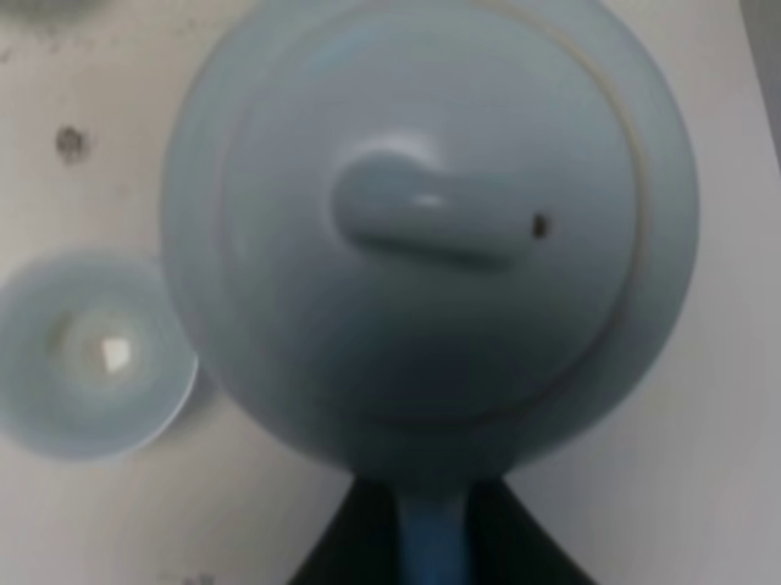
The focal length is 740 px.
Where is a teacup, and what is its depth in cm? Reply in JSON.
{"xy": [92, 354], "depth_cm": 23.4}
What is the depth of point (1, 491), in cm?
23.1
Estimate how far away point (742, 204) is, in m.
0.313
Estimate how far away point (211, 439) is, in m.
0.248
